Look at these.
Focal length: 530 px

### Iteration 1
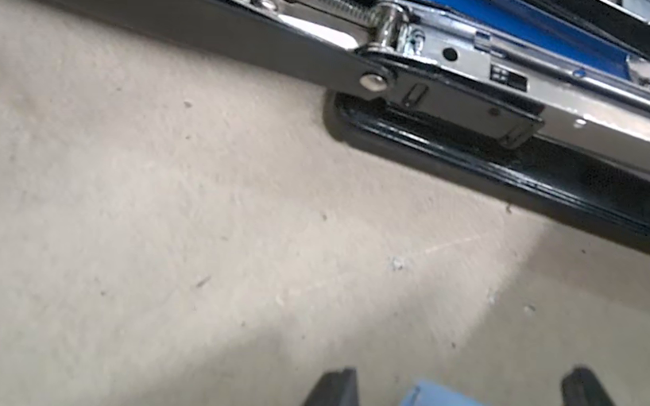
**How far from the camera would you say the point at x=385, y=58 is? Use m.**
Looking through the camera, the point at x=385, y=58 is about 0.116 metres away.

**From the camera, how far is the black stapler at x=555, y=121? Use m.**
In this image, the depth of the black stapler at x=555, y=121 is roughly 0.122 metres.


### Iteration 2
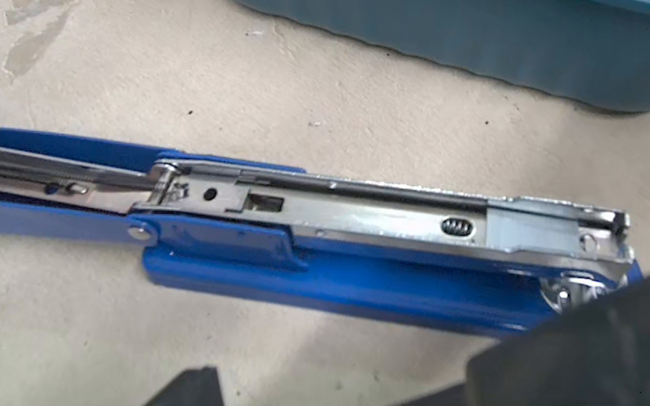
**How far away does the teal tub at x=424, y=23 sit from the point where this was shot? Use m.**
From where the picture was taken, the teal tub at x=424, y=23 is about 0.187 metres away.

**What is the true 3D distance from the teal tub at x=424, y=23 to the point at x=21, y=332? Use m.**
The distance of the teal tub at x=424, y=23 from the point at x=21, y=332 is about 0.149 metres.

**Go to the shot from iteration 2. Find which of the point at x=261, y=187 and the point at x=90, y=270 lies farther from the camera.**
Between the point at x=261, y=187 and the point at x=90, y=270, the more distant from the lens is the point at x=90, y=270.

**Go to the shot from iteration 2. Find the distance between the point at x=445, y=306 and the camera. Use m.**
The distance from the camera to the point at x=445, y=306 is 0.161 metres.

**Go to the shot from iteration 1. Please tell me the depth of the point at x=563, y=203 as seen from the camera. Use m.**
From where the picture was taken, the point at x=563, y=203 is about 0.137 metres away.

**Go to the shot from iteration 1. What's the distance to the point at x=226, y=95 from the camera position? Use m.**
The camera depth at the point at x=226, y=95 is 0.135 metres.

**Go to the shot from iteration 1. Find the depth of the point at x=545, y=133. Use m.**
The point at x=545, y=133 appears at a camera distance of 0.126 metres.

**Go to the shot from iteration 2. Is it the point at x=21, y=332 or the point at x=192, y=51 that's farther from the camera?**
Of the point at x=21, y=332 and the point at x=192, y=51, the more distant from the viewpoint is the point at x=192, y=51.

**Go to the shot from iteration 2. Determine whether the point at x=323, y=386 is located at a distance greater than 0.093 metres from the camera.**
Yep.

